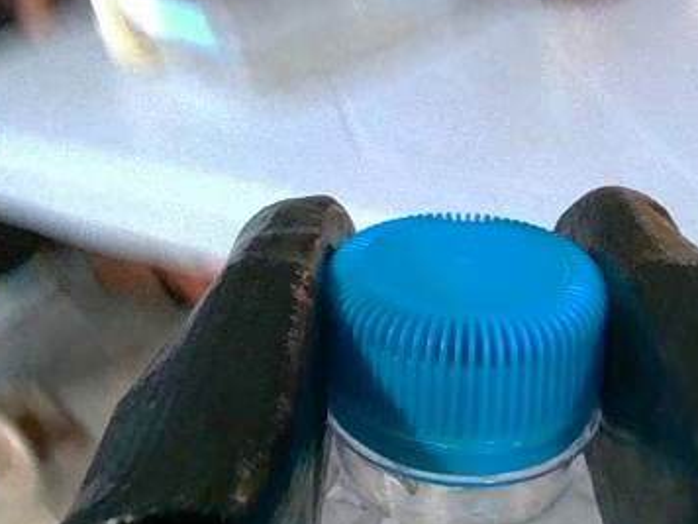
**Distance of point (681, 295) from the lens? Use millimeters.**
71 millimeters

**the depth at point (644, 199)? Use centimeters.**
9.5 centimeters

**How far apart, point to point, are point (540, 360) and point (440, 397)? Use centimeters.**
0.9 centimeters

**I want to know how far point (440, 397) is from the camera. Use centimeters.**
7.2 centimeters

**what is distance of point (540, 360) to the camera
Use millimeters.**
71 millimeters

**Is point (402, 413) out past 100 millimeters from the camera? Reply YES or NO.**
NO

